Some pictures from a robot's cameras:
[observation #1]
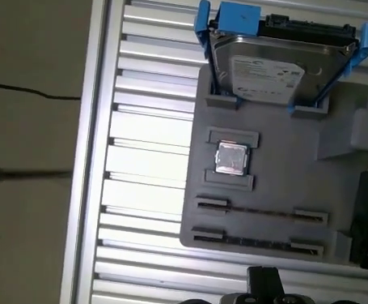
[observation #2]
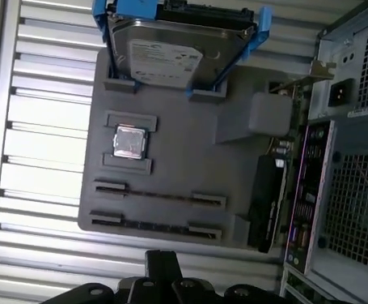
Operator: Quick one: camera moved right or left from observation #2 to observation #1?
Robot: Left.
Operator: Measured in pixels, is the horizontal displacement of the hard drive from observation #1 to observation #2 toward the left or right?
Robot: Left.
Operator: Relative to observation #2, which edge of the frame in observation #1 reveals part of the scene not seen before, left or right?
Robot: Left.
